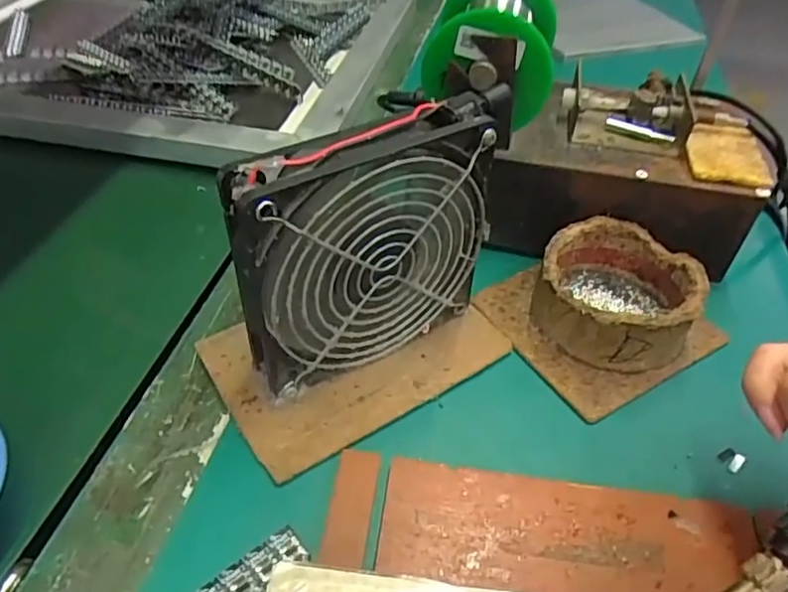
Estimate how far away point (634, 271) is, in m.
0.311
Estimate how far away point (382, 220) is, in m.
0.265
